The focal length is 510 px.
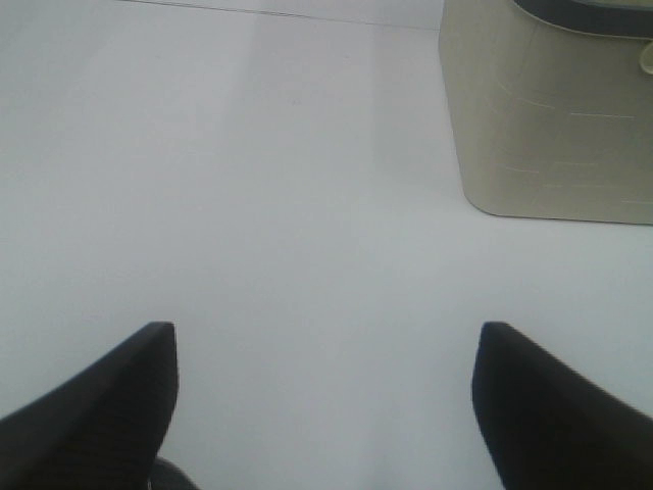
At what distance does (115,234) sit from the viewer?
0.437 m

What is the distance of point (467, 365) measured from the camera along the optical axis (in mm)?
372

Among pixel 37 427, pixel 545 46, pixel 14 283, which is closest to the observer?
pixel 37 427

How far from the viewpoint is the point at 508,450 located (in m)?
0.103

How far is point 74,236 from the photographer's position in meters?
0.433

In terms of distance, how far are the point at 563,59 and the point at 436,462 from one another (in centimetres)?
27.3

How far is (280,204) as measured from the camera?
1.526 feet

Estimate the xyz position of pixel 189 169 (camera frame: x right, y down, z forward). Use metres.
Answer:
(-0.131, -0.055, 0.489)

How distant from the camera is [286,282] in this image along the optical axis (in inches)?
16.22

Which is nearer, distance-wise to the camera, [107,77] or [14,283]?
[14,283]

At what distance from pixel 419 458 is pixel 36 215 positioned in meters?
0.368

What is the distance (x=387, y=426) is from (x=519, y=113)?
242 mm

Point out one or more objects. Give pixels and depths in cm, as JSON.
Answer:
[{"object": "beige box", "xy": [551, 123], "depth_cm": 37.8}]

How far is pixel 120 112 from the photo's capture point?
539 millimetres

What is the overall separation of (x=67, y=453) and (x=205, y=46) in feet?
2.030

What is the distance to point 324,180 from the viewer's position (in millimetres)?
488

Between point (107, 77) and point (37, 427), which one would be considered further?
point (107, 77)

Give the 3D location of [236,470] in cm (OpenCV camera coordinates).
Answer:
(-5.7, 15.1, 32.1)
